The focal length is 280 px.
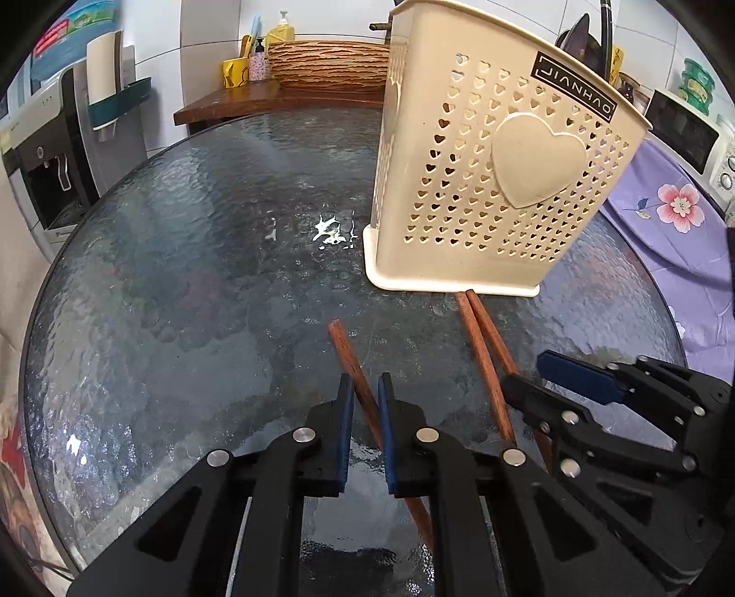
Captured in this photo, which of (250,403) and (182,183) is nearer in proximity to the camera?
(250,403)

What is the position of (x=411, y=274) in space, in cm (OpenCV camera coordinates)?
(2.7, -2.0, 16.6)

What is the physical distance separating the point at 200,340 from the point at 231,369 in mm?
27

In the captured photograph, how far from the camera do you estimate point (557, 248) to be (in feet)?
0.484

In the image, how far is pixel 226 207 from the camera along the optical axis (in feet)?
0.676

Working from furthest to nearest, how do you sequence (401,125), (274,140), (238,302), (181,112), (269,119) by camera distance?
1. (181,112)
2. (269,119)
3. (274,140)
4. (238,302)
5. (401,125)

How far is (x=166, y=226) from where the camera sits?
186 millimetres

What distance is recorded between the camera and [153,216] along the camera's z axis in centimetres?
19.2

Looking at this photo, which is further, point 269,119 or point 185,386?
point 269,119

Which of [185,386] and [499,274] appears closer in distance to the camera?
[185,386]

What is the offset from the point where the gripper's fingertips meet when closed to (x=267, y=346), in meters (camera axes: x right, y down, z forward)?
(-0.052, -0.015, 0.009)

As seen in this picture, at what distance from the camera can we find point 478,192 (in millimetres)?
118

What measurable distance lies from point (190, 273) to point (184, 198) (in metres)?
0.111

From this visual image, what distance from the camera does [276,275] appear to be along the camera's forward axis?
169 millimetres

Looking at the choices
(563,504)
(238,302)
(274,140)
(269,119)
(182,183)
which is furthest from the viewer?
(269,119)

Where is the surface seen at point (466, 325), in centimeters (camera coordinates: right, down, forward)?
(6.0, 1.0, 16.2)

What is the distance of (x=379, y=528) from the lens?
0.094 m

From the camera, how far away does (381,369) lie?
0.461 ft

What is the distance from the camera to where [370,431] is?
12.1 cm

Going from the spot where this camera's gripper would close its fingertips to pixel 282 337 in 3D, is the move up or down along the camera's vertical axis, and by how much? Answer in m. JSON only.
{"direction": "up", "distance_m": 0.020}

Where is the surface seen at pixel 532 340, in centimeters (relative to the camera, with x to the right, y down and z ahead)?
(11.0, 2.1, 16.4)

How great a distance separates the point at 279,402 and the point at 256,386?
0.014 metres

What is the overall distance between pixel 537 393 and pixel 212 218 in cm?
25.0

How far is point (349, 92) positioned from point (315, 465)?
72.4 cm

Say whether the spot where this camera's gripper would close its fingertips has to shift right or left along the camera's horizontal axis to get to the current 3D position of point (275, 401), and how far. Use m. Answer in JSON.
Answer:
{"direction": "left", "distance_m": 0.043}

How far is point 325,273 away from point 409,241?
2.31 inches

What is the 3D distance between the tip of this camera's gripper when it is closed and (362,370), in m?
0.010
